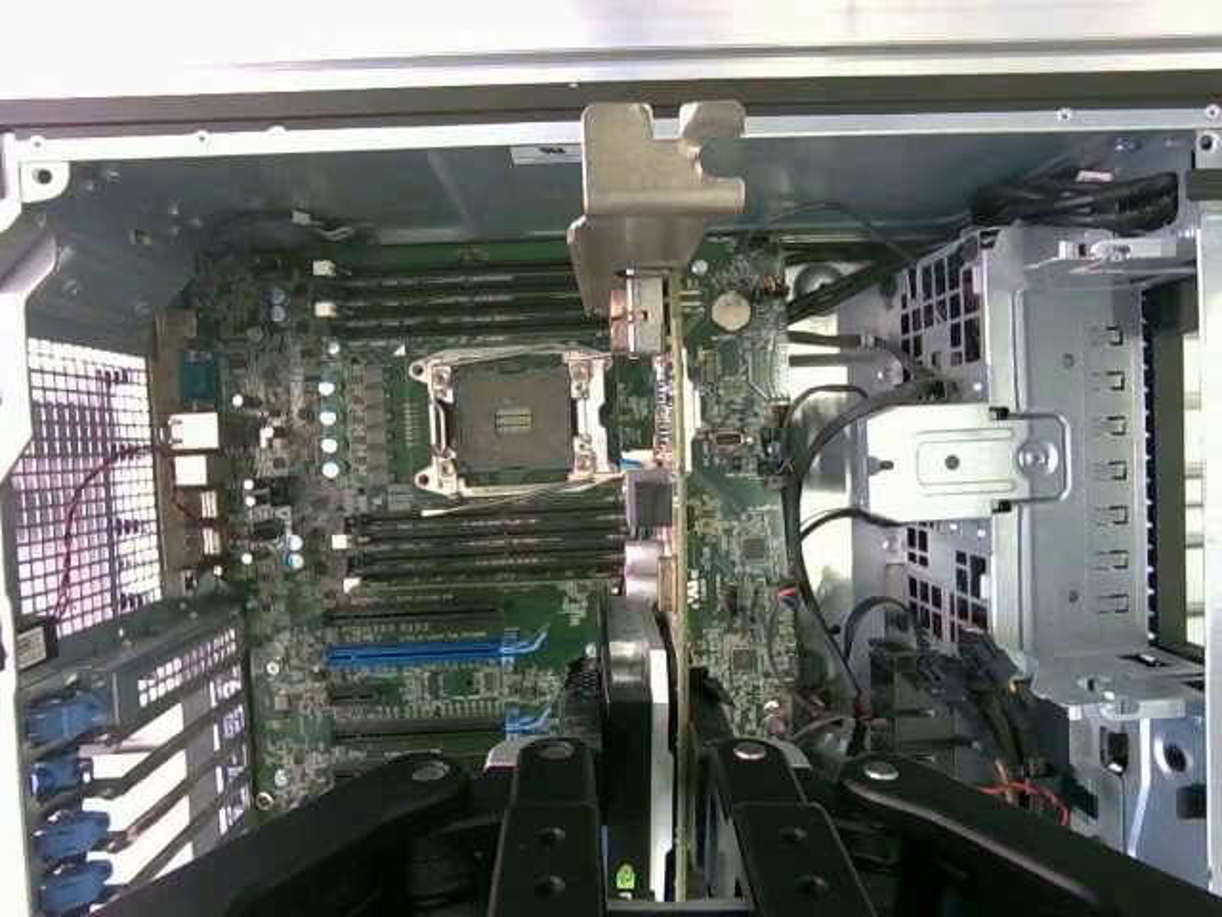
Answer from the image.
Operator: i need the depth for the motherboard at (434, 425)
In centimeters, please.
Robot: The motherboard at (434, 425) sits about 37.9cm away.
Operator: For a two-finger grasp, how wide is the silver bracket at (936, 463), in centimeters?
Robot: It measures about 4.8cm.
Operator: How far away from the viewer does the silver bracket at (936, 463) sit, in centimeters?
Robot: Close to 31.3cm.
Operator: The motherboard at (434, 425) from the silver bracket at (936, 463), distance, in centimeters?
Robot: It comes to 23.5cm.
